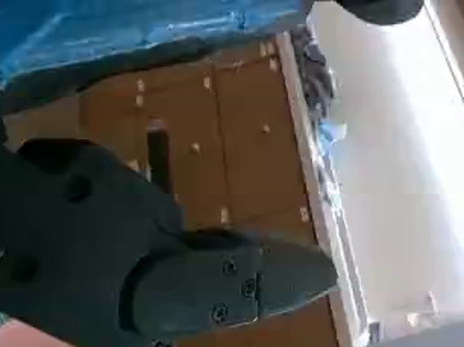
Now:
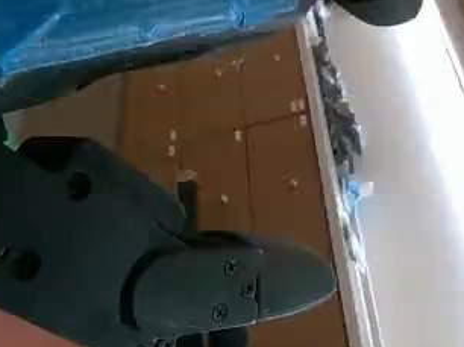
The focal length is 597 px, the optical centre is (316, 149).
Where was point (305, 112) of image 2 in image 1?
[275, 56]
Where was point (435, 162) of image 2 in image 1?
[408, 103]
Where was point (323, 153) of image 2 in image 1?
[295, 99]
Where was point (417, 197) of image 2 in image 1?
[391, 139]
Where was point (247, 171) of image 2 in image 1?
[219, 119]
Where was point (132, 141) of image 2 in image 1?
[98, 92]
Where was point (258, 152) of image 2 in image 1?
[229, 98]
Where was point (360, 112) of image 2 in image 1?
[331, 55]
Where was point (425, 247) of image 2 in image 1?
[400, 188]
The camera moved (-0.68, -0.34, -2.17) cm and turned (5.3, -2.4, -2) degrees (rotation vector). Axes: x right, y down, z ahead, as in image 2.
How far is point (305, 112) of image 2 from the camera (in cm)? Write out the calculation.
In image 1: (275, 56)
Lens distortion: small
Without the rotation = (275, 56) rotated by (-5.3, 2.4, 2) degrees = (303, 111)
Parallax in x = 303 - 305 = -2 px, too small to triangulate
Depth ≈ 213.6 cm
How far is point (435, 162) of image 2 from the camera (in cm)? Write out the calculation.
In image 1: (408, 103)
Lens distortion: small
Without the rotation = (408, 103) rotated by (-5.3, 2.4, 2) degrees = (434, 162)
Parallax in x = 434 - 435 = -1 px, too small to triangulate
Depth ≈ 220.6 cm
